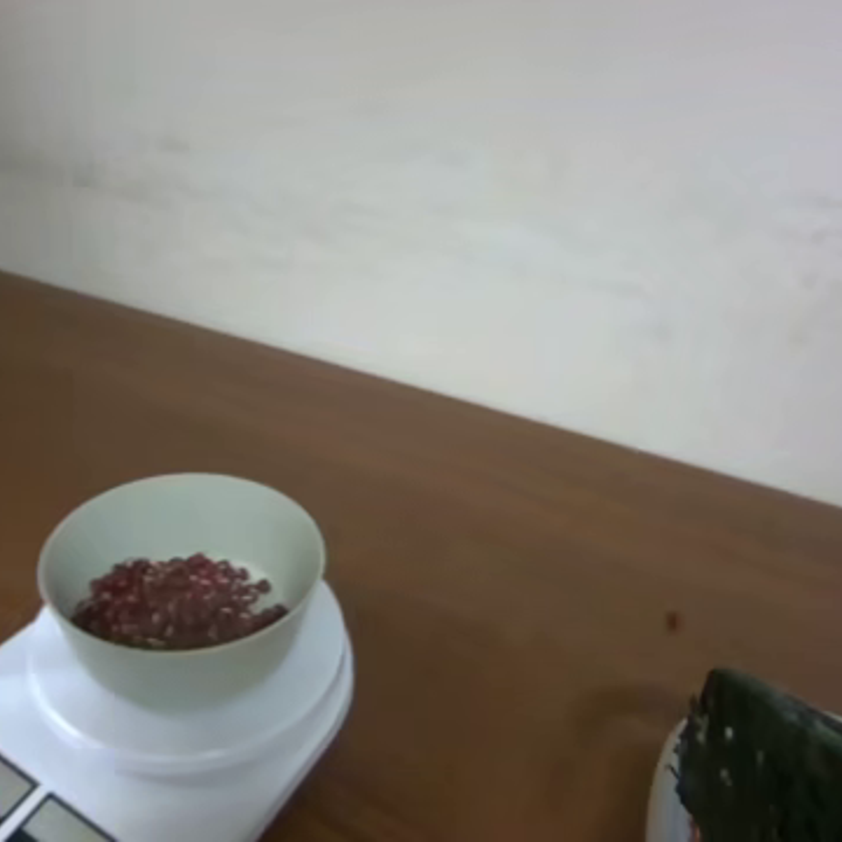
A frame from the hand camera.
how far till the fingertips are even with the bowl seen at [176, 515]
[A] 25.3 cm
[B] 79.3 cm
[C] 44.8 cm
[A] 25.3 cm
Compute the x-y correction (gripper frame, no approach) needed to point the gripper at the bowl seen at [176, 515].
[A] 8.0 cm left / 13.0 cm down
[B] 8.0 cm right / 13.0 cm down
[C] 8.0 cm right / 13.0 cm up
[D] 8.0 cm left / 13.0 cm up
[A] 8.0 cm left / 13.0 cm down
